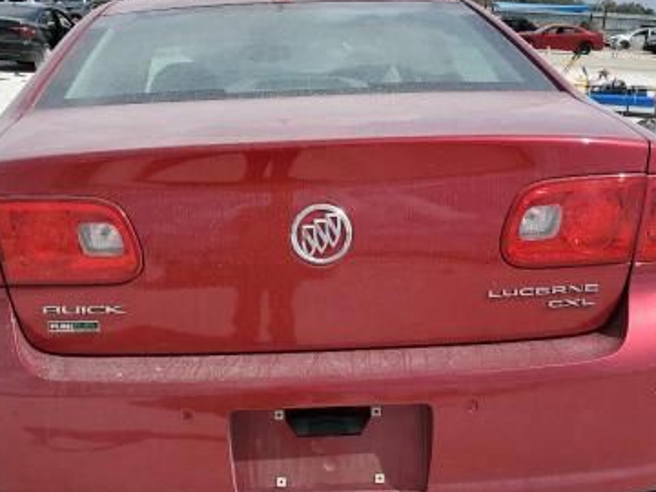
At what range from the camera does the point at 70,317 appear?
1878 millimetres

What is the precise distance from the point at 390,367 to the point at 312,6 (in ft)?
5.17

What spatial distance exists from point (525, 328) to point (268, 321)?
546 mm

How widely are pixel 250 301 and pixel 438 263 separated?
395 mm

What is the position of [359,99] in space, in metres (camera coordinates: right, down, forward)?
(0.08, -0.36, 2.28)

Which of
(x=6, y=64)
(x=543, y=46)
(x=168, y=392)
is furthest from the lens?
(x=543, y=46)

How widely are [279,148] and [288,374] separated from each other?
1.51 ft

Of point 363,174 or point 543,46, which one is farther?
point 543,46

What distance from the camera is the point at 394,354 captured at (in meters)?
1.93

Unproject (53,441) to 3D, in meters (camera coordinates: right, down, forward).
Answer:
(-0.57, 0.41, 1.87)

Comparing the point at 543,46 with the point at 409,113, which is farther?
the point at 543,46

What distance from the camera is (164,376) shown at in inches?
73.1

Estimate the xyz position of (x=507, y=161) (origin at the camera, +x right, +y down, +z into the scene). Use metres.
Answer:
(0.37, -0.17, 1.91)

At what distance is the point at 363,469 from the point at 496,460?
0.28 metres

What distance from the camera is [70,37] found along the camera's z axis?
114 inches

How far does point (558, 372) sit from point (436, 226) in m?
0.39

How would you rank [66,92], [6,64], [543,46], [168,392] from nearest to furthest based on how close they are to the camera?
[168,392] < [66,92] < [6,64] < [543,46]

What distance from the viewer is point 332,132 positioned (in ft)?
6.33

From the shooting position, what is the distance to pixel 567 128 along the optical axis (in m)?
2.02

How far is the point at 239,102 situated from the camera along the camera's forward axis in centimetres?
227

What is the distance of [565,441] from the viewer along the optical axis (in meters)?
1.96

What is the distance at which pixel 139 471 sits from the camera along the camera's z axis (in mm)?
1877
